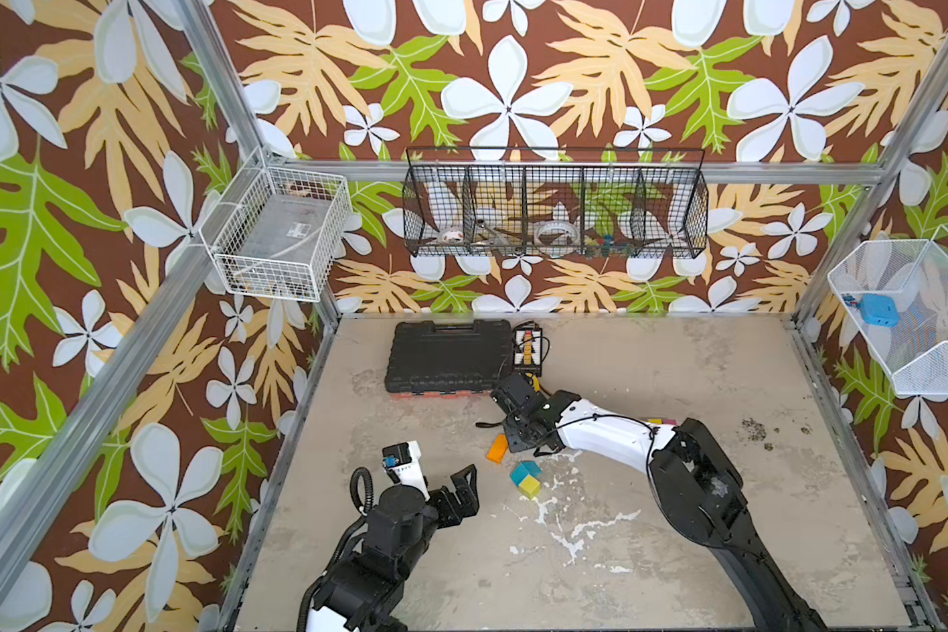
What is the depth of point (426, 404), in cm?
106.0
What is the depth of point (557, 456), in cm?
98.6
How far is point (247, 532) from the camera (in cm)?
92.7
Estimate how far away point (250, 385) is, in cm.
92.3
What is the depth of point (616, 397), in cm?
107.6
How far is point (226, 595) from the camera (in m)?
0.860
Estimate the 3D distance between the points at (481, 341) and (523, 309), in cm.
18.5
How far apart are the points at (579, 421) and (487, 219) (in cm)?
52.3
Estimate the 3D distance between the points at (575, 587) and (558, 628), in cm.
7.0
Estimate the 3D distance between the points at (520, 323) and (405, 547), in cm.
69.1
